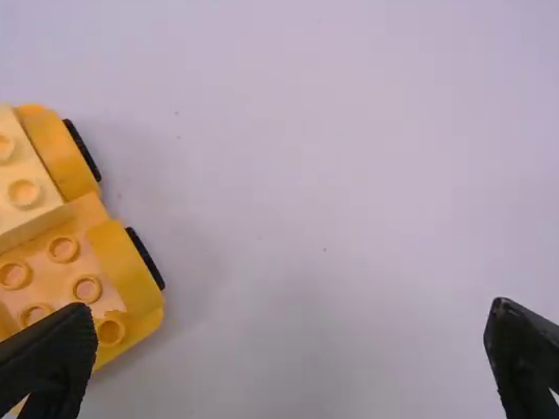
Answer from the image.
Operator: fingertips to the yellow car at pixel [41, 237] under 2 in?
Robot: No.
